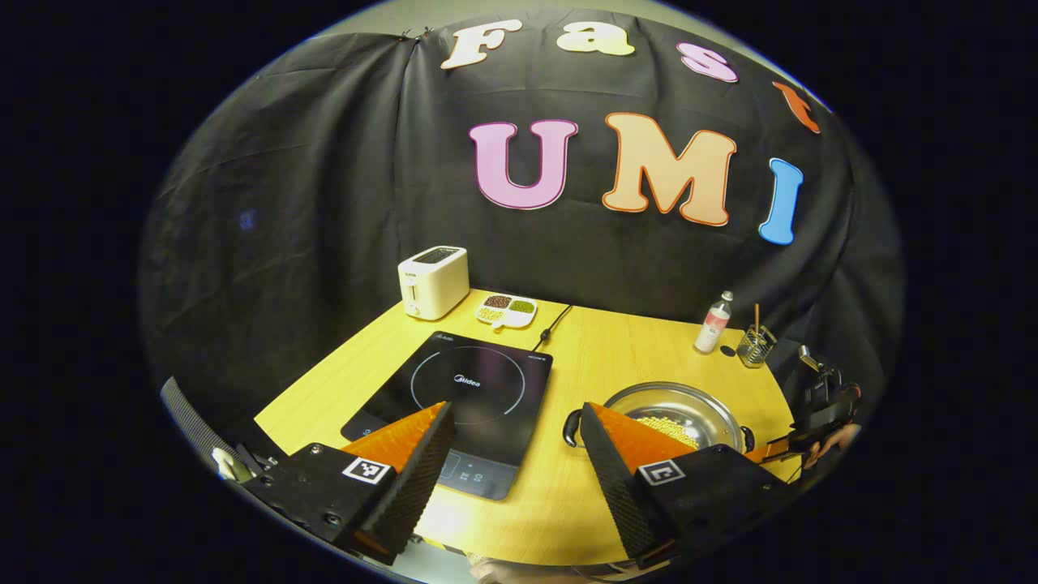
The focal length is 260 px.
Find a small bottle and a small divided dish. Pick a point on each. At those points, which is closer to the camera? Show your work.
Small bottle: at (718, 315), depth ≈ 48.2 cm
Small divided dish: at (506, 311), depth ≈ 69.6 cm
Compare the depths: 48.2 < 69.6
Answer: small bottle
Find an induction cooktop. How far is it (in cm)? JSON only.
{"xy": [466, 371], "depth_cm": 42.8}
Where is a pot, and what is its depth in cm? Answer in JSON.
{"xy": [668, 400], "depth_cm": 36.2}
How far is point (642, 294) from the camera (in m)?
0.673
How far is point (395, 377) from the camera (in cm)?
39.4
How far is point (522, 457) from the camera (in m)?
0.280
